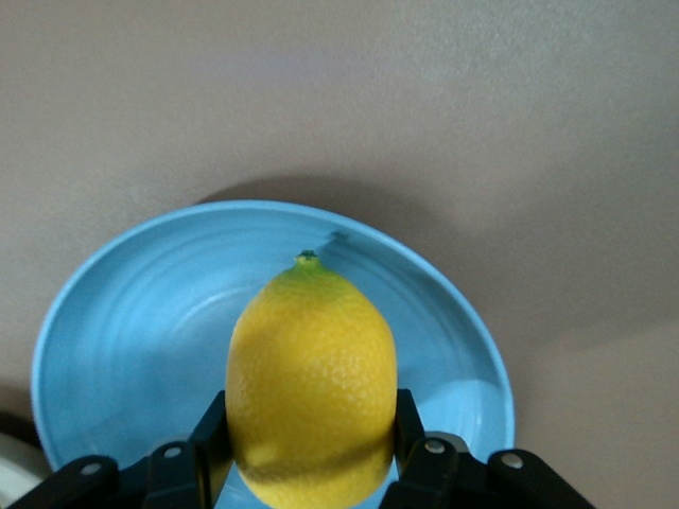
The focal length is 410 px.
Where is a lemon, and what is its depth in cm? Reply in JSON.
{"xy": [311, 384], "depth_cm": 11.9}
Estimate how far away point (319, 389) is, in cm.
11.9
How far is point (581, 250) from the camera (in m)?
0.167
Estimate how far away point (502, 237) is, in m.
0.168
